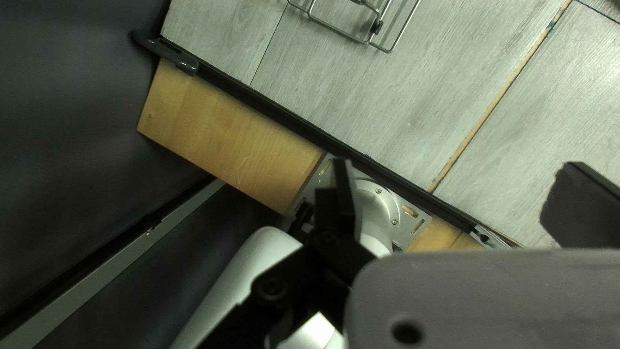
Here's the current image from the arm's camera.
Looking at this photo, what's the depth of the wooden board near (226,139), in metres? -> roughly 0.555 m
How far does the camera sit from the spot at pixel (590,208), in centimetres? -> roughly 12.6 cm
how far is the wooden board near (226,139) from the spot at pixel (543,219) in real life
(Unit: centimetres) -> roughly 47.3 cm
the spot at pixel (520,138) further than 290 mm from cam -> yep
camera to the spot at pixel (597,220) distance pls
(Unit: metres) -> roughly 0.123 m
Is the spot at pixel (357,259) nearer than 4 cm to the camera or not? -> nope
